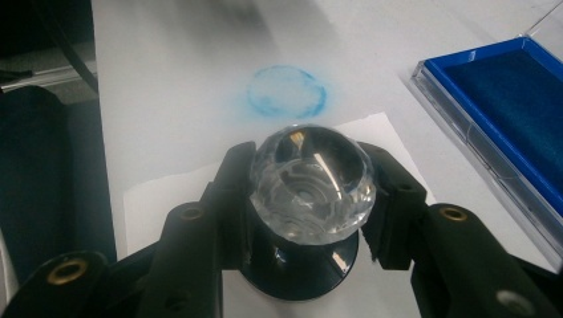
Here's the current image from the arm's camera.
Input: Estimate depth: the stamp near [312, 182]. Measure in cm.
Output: 8.4
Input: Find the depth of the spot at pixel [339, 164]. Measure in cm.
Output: 8.7
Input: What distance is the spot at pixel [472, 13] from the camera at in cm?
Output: 23.6
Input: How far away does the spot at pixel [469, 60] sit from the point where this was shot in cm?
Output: 18.2
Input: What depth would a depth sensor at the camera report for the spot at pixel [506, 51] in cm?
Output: 18.9
